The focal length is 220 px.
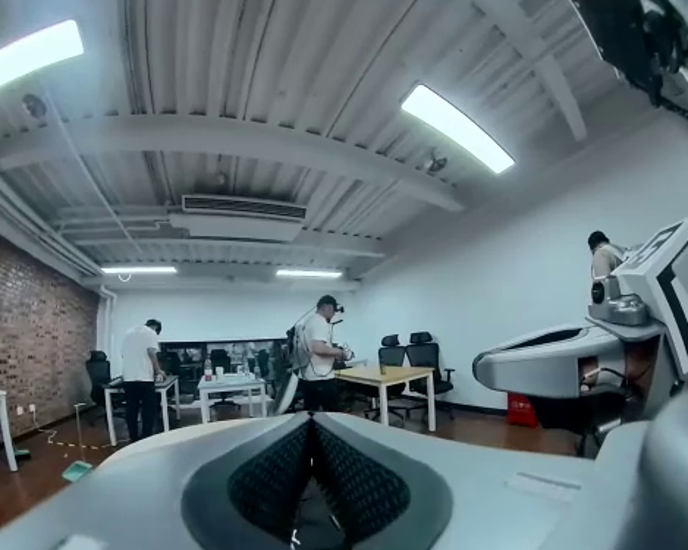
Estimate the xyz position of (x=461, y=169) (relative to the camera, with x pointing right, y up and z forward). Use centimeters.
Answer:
(144.7, 130.6, 252.0)

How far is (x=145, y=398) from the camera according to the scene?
1596 mm

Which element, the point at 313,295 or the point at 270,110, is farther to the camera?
the point at 313,295

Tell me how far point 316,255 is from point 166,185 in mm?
3036

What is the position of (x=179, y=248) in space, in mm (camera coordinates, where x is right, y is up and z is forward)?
(-2869, 551, 3276)

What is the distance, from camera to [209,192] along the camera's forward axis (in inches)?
89.80

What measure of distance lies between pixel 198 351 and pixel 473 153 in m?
5.151

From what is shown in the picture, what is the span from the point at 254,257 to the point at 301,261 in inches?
40.38

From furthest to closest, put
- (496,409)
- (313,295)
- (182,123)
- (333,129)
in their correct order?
(313,295), (496,409), (333,129), (182,123)

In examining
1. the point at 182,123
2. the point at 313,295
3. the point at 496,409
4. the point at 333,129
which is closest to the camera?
the point at 182,123

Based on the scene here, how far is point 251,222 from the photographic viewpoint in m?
2.482

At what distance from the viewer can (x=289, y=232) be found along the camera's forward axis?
2.871 meters

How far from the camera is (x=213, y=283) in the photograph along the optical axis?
3.631m

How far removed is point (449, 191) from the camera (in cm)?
274.1

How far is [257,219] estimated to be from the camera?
2457 millimetres

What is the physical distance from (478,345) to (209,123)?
148.98 inches

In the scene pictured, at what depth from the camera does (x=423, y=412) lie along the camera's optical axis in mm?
2796

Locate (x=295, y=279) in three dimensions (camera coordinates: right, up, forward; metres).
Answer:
(-1.032, -0.083, 4.645)

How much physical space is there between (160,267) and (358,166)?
2.998m

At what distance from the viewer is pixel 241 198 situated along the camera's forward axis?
7.278 ft

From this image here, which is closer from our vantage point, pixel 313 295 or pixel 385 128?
pixel 385 128

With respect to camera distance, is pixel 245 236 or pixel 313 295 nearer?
pixel 245 236

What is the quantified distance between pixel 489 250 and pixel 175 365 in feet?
18.665
